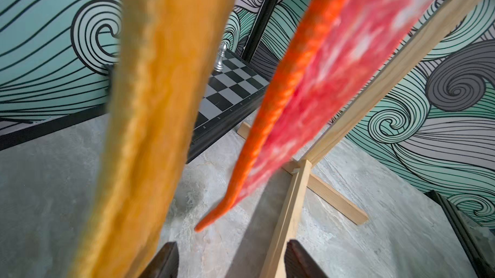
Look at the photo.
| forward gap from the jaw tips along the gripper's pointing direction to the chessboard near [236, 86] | 0.346 m. |
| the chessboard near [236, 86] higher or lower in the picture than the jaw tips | Higher. |
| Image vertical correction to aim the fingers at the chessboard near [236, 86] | Up. |
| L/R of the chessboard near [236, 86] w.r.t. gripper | Right. |
